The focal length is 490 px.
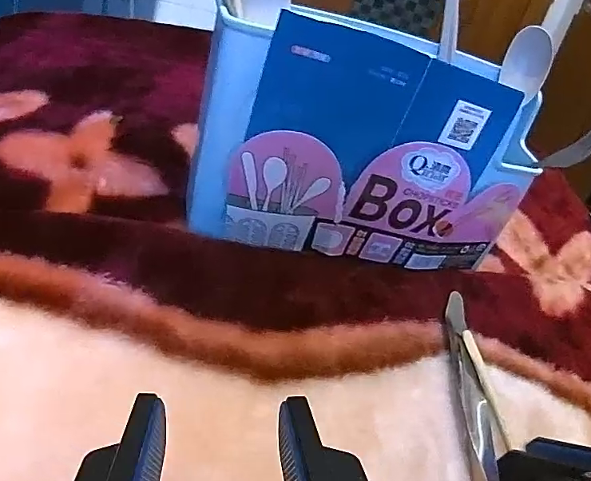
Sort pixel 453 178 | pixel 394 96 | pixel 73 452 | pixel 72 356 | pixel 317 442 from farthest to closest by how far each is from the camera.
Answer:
pixel 453 178, pixel 394 96, pixel 72 356, pixel 73 452, pixel 317 442

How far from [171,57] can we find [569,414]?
0.394 m

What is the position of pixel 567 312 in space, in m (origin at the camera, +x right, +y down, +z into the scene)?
(0.183, 0.043, 0.291)

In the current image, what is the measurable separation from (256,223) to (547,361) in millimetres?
180

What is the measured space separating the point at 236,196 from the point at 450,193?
10.5 cm

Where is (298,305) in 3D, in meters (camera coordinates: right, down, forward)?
(0.001, 0.029, 0.221)

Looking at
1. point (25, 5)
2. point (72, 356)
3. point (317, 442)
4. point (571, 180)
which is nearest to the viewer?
point (317, 442)

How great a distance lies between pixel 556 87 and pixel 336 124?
1.270 m

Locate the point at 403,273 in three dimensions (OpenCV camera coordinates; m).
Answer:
(0.059, 0.017, 0.265)

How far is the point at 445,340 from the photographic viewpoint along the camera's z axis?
23.4cm

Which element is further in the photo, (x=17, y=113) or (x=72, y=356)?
(x=17, y=113)

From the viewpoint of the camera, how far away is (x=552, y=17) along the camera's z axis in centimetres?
126.8

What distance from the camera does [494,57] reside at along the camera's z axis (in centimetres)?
139.0

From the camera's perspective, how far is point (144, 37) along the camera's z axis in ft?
1.396

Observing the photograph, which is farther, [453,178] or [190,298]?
[453,178]

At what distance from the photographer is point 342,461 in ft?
0.300

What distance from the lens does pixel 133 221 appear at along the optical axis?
0.229 m

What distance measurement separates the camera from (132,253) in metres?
0.214

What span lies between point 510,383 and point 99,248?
0.693 ft

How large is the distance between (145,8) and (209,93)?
1364mm

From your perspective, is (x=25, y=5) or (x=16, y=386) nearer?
(x=16, y=386)

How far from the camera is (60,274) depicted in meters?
0.193

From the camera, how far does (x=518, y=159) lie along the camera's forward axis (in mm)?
280
